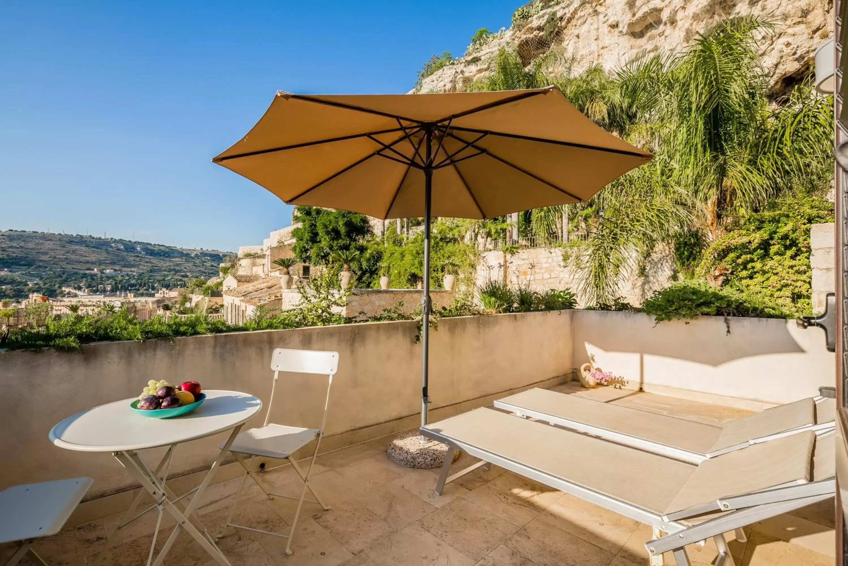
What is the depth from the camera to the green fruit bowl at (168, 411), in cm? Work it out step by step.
Edge pixels: (129, 405), (206, 397)
True size parallel to the image plane ≈ 34.3 cm
Apparent size = sqrt((206 - 129)^2 + (405 - 397)^2) = 77 px
Focal length ≈ 400 px
Distance from the camera = focal length * true size / apparent size = 400 * 34.3 / 77 = 178.2 cm
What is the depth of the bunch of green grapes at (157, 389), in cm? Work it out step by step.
Edge pixels: (139, 395), (175, 391)
True size parallel to the image plane ≈ 17.1 cm
Apparent size = sqrt((175 - 139)^2 + (395 - 391)^2) = 36 px
Distance from the camera = focal length * true size / apparent size = 400 * 17.1 / 36 = 190.0 cm
